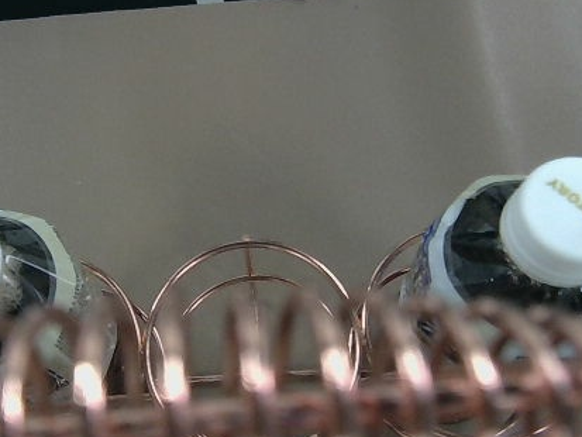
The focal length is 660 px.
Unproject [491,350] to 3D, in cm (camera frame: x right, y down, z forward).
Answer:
(4.9, 3.3, 16.7)

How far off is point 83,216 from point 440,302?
25.5 cm

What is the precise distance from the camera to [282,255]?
38.9 cm

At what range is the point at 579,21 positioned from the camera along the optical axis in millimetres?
449

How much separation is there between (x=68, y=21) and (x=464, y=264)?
1.140 ft

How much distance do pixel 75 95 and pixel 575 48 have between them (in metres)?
0.328

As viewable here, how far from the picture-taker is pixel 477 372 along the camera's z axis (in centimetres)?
14.0

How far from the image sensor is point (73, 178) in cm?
40.2

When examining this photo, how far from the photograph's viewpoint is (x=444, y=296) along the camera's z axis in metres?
0.208

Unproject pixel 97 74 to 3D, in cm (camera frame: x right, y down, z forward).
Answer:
(-12.8, -9.6, 42.7)

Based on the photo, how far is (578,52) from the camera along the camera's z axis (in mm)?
441

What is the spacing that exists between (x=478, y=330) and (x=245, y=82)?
29.3cm

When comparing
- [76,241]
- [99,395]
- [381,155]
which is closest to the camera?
[99,395]

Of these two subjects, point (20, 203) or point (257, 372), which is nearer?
point (257, 372)

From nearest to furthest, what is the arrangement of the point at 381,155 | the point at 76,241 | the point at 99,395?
1. the point at 99,395
2. the point at 76,241
3. the point at 381,155

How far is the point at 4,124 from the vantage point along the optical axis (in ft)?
1.355

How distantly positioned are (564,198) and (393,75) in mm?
272

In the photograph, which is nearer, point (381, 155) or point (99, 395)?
point (99, 395)

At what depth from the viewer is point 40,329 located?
18.8 cm

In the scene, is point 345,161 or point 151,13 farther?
point 151,13

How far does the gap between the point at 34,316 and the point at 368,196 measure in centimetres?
25.0

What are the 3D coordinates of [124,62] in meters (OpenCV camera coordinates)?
(-0.111, -0.104, 0.430)

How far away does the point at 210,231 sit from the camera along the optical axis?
1.287 feet
